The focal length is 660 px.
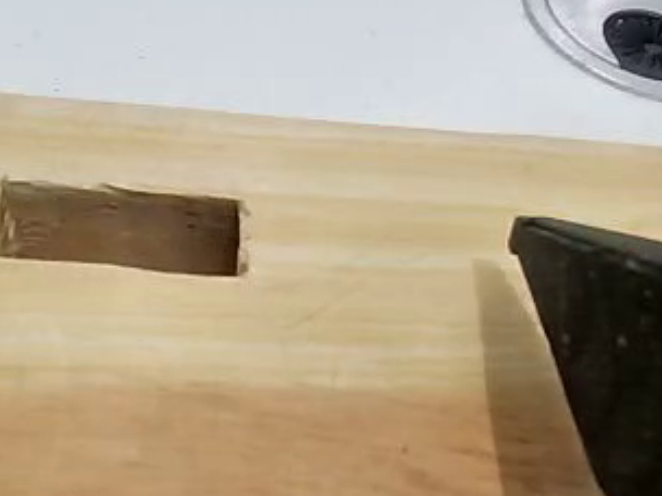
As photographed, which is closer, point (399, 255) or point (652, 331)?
point (652, 331)

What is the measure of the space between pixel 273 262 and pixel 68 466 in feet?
0.135

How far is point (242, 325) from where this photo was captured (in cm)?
9.7

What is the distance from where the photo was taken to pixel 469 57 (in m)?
0.180

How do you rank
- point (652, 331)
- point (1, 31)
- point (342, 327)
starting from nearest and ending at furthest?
1. point (652, 331)
2. point (342, 327)
3. point (1, 31)

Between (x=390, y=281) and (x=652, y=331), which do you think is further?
(x=390, y=281)

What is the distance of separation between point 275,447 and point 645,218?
79mm

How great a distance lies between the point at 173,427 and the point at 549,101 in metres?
0.134

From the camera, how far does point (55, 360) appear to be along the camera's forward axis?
0.286ft

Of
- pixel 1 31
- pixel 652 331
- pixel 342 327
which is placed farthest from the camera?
pixel 1 31

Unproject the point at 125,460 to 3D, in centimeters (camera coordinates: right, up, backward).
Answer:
(-2.6, -2.7, -8.4)

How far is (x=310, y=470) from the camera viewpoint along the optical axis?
3.55 inches

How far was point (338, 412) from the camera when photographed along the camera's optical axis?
0.313ft

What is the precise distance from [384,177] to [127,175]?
0.044 meters

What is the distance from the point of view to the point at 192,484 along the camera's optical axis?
0.085 metres

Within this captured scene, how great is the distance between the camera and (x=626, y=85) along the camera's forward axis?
188mm

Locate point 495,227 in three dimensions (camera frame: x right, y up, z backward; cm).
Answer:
(2.7, 0.4, -11.8)

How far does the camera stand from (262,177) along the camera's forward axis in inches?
4.33

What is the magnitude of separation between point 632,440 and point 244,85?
0.107 meters

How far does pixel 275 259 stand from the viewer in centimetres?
10.3

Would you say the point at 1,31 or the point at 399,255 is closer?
the point at 399,255

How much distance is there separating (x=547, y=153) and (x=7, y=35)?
0.391ft

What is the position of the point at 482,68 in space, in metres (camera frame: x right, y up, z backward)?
(0.039, 0.047, -0.180)
